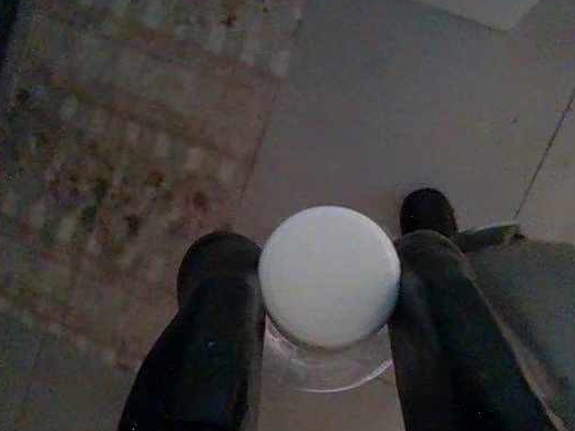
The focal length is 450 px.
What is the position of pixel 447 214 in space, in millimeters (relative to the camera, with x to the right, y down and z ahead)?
(202, -2, 567)

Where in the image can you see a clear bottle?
(329, 351)

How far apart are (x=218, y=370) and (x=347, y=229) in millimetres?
39

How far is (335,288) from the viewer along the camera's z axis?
0.277ft

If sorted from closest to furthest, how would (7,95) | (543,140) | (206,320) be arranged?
1. (206,320)
2. (543,140)
3. (7,95)

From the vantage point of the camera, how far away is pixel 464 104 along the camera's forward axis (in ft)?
1.907

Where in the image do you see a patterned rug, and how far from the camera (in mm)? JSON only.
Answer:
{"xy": [112, 157], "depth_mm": 661}

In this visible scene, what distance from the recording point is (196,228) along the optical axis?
651 mm

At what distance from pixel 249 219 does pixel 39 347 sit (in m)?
0.407

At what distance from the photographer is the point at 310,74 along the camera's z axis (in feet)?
1.995

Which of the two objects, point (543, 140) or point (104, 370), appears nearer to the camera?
point (543, 140)

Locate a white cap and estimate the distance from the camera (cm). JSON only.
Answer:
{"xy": [329, 276], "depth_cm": 8.5}

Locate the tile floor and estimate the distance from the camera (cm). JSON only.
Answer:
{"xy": [432, 92], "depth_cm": 58.5}

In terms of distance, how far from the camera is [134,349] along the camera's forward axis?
685mm

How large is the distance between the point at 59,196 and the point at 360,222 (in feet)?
2.269

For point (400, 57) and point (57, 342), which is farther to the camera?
point (57, 342)

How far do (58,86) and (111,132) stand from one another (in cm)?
10.4

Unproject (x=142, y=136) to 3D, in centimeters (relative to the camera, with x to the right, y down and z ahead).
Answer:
(-20.8, -11.3, 65.1)

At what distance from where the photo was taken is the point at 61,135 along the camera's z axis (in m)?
0.669

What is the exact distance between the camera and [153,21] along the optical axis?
63.3 cm

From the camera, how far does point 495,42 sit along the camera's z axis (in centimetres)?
56.9
